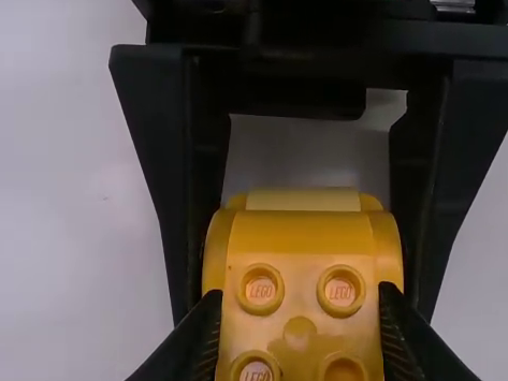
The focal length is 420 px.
the yellow block located at x=300, y=261 target offset from the fingertips = Left 0.0 cm, up 1.5 cm, back 0.1 cm
